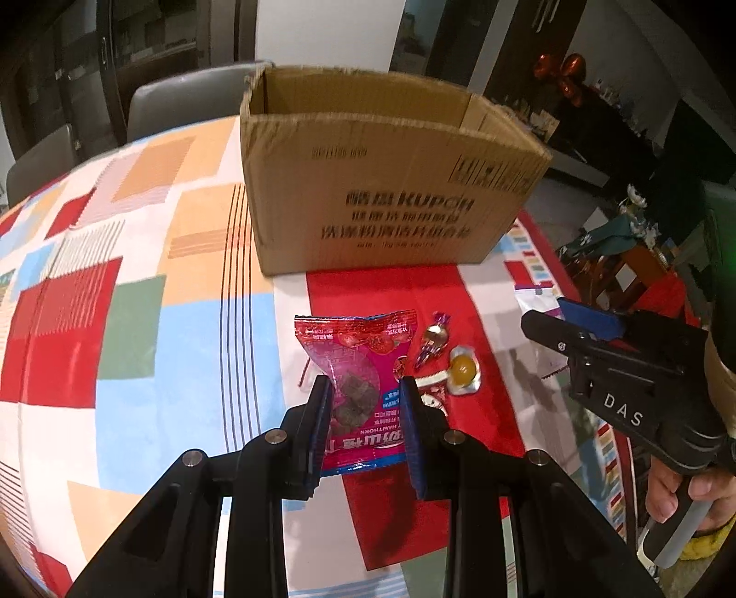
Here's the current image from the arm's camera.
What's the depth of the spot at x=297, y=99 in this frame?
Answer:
0.217 m
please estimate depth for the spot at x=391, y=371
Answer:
0.124 m
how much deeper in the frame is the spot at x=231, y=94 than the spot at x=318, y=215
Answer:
0.226 m
